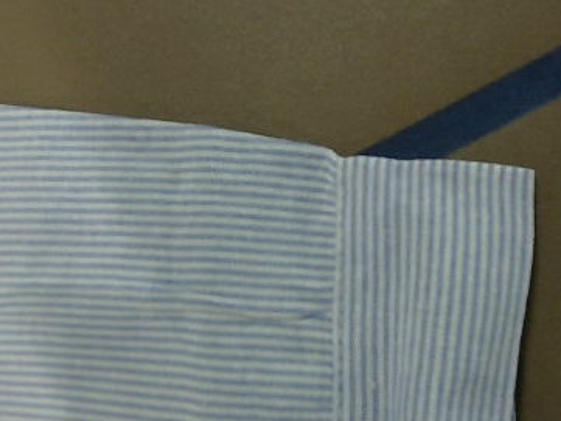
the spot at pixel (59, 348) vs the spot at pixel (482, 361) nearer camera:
the spot at pixel (482, 361)
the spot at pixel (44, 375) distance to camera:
187 mm
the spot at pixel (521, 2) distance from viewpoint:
156 mm
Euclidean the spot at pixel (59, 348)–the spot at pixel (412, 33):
115 mm
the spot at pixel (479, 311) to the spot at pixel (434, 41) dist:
62 mm
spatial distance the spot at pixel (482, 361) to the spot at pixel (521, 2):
81 mm
